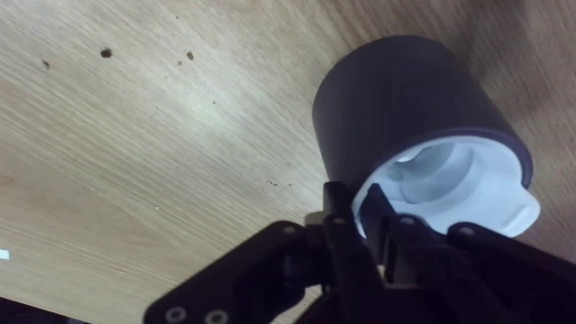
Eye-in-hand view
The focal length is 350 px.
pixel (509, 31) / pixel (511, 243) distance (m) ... 0.14
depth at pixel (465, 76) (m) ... 0.17
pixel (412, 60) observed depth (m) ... 0.17
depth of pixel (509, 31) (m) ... 0.19
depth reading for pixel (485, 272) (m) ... 0.11
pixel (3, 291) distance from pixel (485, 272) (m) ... 0.41
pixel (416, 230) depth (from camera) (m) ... 0.12
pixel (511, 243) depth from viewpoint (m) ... 0.11
